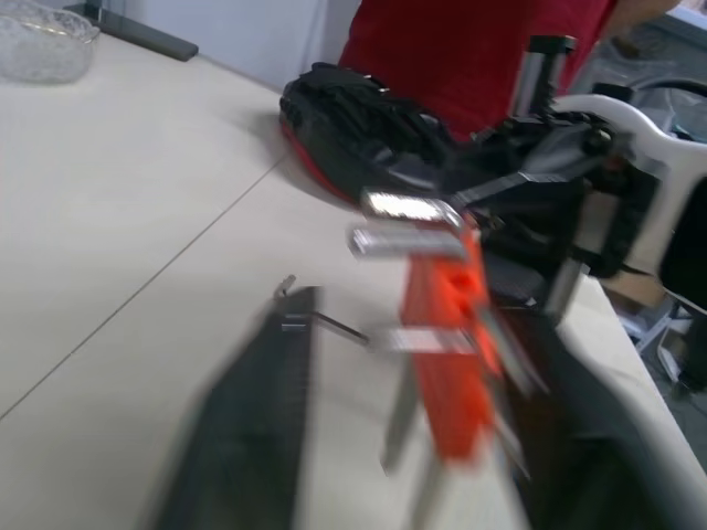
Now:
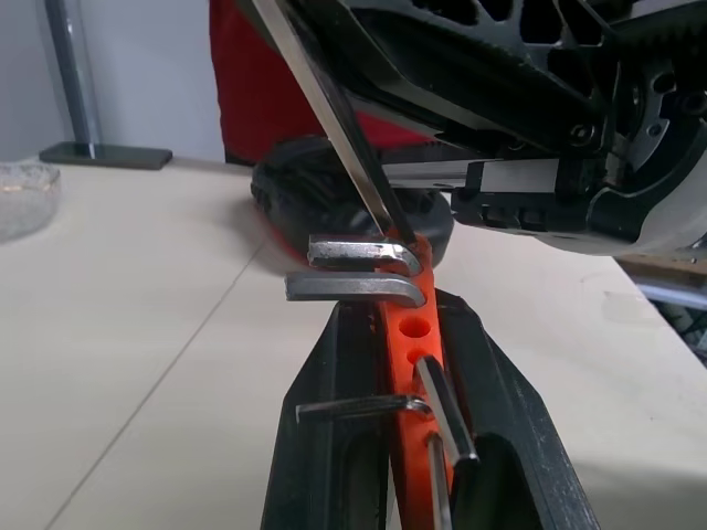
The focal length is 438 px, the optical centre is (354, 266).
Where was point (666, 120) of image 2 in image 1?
moved
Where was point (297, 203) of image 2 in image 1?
[330, 127]
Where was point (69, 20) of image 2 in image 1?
out of view
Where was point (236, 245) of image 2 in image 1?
[259, 152]
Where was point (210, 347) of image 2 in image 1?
[233, 230]
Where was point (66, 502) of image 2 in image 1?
[109, 317]
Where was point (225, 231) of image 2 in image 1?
[250, 136]
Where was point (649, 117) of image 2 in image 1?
moved
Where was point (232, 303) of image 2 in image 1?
[254, 199]
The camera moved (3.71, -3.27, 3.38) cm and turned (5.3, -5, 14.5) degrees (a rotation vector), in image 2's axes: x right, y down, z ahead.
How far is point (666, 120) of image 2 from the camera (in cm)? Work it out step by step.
Same point in image 1: it moved, so can't triangulate
Estimated depth: about 8.8 cm
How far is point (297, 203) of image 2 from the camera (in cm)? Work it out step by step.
Same point in image 1: (330, 127)
Lens distortion: small
With the camera's turn undone = (330, 127) rotated by (-5.3, 5, -14.5) degrees = (340, 176)
Disparity in x = 340 - 297 = 43 px
Pixels from centre = 340 - 354 = -14 px
Depth = (focal length * move right - pixels from centre * move ahead) / disparity = (438 * 3.71 - (-14) * 3.38) / 43 = (1624.98 - (-47.32)) / 43 = 1672.3 / 43 = 38.9 cm
